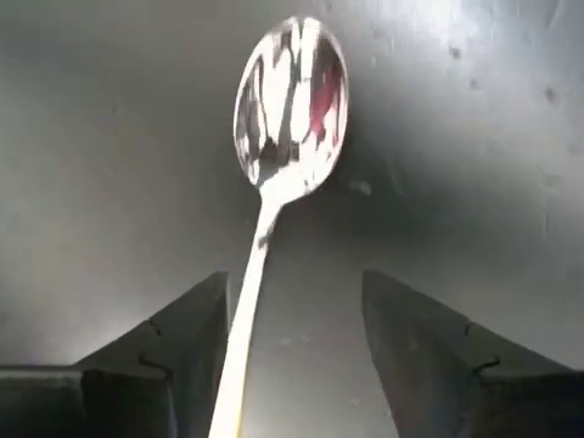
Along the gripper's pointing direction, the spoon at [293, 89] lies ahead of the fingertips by 0.021 m.
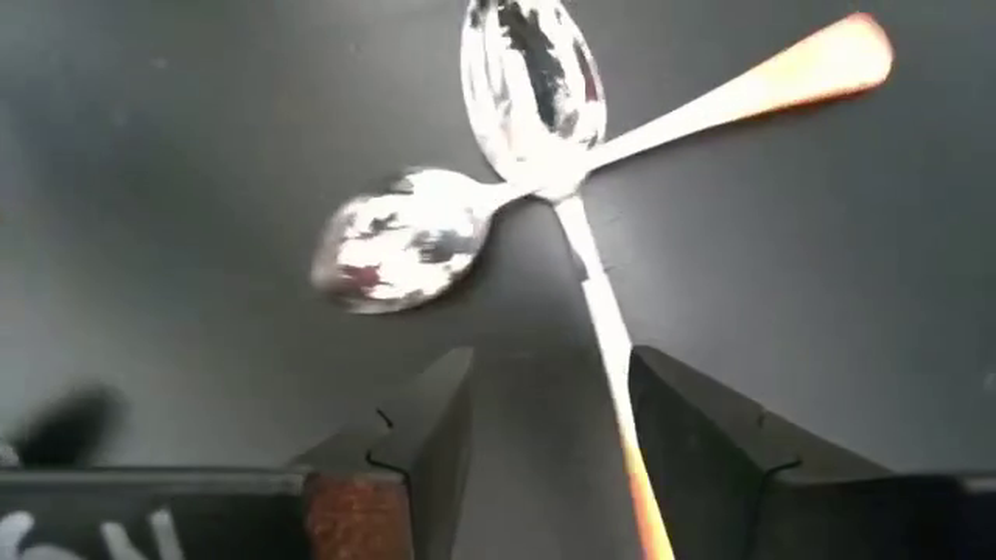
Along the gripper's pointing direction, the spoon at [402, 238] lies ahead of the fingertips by 0.058 m.
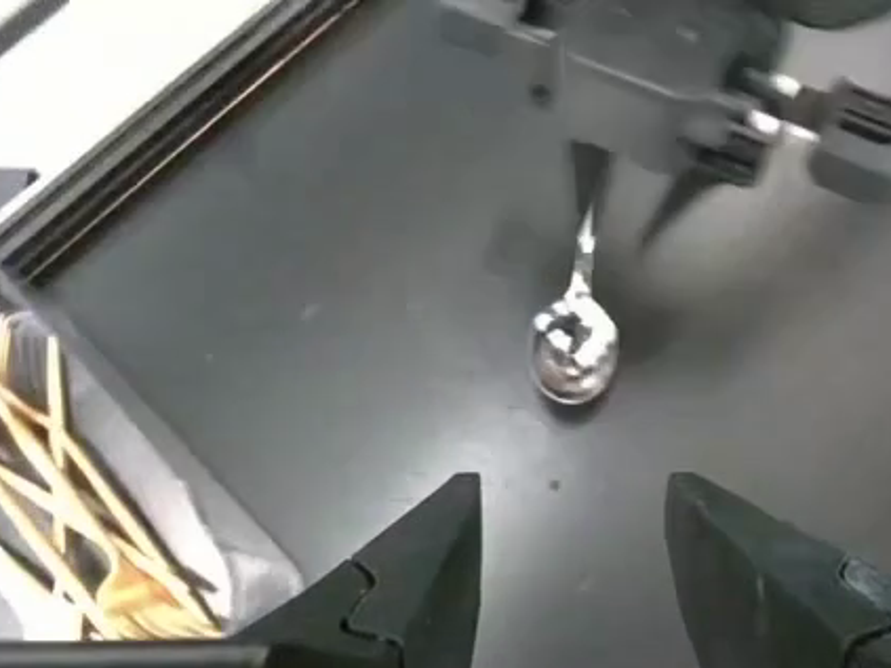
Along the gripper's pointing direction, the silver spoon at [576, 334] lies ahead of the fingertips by 0.235 m.
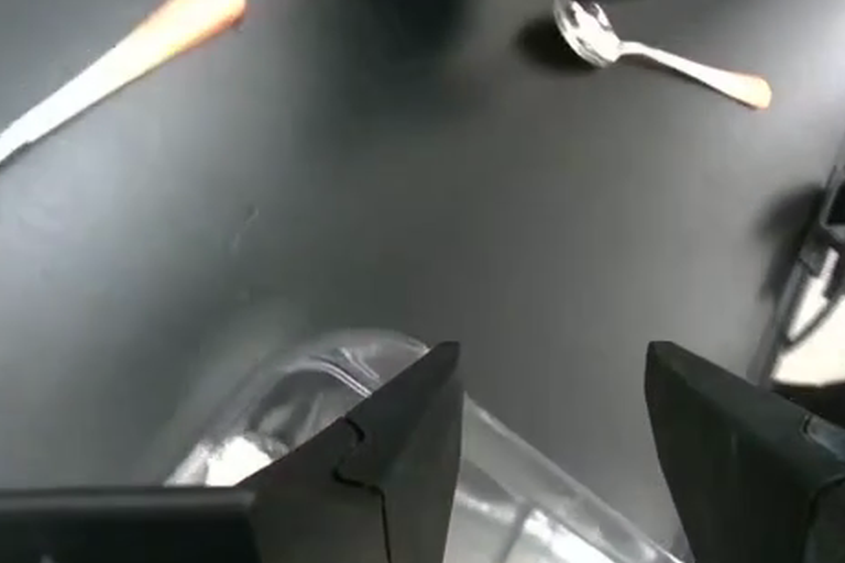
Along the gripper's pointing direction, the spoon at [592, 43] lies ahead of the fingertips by 0.237 m.
